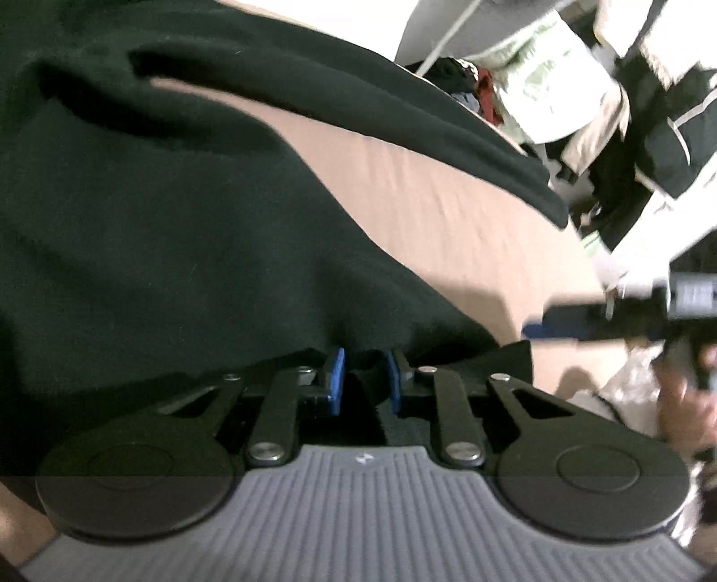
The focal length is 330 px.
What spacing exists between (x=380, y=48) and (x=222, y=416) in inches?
34.96

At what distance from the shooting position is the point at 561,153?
96.0 cm

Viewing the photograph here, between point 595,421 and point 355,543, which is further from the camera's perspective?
point 595,421

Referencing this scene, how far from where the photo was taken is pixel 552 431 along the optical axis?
0.209ft

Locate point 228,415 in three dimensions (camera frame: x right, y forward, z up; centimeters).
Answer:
(-3.4, 7.6, -2.9)

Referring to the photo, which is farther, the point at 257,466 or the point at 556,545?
the point at 257,466

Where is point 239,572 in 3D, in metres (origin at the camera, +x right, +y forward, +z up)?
(-0.018, 0.034, -0.039)

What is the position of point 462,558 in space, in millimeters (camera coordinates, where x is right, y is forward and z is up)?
(15, 38, -39)

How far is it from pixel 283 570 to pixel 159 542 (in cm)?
2.1

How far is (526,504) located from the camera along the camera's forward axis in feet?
0.152

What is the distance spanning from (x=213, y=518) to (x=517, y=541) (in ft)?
0.164

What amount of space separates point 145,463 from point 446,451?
0.062m

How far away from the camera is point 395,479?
2.20 inches

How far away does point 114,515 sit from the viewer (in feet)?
0.121

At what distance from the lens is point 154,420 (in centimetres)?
6.5

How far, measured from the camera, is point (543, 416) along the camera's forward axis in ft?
0.264

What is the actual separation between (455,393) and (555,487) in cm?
4.3

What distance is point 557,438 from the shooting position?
61 mm

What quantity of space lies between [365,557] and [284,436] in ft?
0.112

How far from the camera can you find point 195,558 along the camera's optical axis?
0.113 feet
